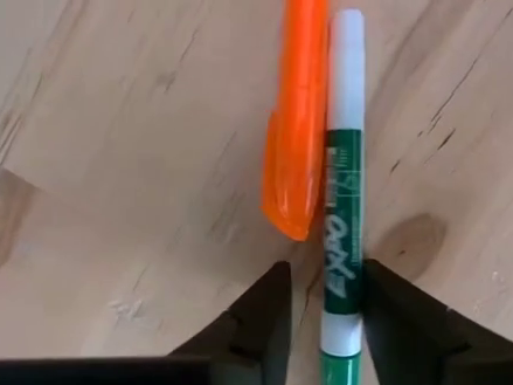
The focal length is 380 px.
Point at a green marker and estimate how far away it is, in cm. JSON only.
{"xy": [345, 153], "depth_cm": 7.8}
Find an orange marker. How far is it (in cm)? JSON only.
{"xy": [292, 169], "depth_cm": 7.8}
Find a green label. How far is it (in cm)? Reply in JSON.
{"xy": [345, 183], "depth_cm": 7.9}
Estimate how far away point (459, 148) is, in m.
0.08
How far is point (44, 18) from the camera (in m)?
0.08
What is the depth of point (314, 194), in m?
0.08
